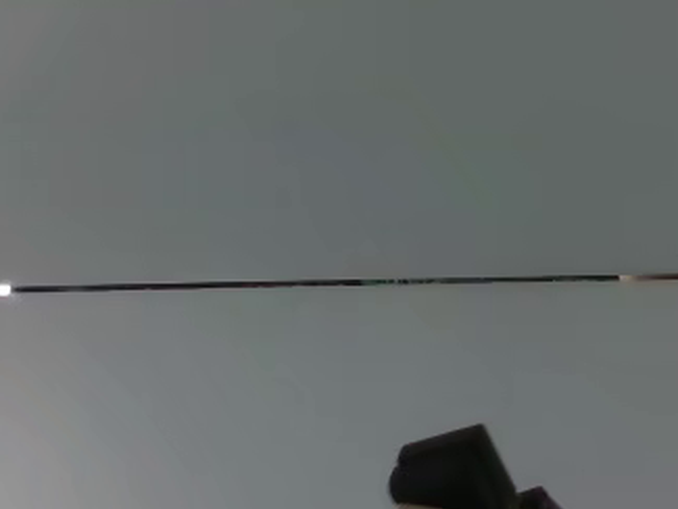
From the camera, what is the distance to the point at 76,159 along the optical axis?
0.85 metres

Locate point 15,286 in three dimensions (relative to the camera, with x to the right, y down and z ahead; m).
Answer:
(-0.268, 0.026, 1.080)

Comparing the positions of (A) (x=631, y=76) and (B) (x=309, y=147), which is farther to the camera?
(B) (x=309, y=147)

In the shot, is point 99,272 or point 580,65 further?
point 99,272

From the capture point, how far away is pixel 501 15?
0.64m

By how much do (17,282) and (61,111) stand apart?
12.74 inches

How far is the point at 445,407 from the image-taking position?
3.056 ft

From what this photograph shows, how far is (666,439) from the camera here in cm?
88.2

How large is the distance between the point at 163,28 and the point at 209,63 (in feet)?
0.13

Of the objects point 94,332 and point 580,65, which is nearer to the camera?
point 580,65

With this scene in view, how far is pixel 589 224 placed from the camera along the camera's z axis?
2.813ft

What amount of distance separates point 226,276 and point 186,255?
0.04 metres

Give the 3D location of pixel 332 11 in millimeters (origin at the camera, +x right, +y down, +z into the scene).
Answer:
(-3, -126, 650)

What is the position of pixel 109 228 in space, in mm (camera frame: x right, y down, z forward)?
(-168, -20, 945)

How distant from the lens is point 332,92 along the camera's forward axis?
0.73 meters

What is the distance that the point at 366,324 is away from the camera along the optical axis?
38.38 inches

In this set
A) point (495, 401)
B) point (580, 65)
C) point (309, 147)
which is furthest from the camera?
point (495, 401)

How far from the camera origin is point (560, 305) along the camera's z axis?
934 millimetres

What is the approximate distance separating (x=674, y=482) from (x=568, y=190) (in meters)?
0.22

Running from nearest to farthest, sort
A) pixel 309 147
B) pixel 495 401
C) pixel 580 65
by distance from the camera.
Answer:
pixel 580 65
pixel 309 147
pixel 495 401

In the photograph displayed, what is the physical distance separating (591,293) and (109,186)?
0.36 metres

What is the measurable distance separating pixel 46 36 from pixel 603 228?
38.9cm

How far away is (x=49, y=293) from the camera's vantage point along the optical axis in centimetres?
107.9
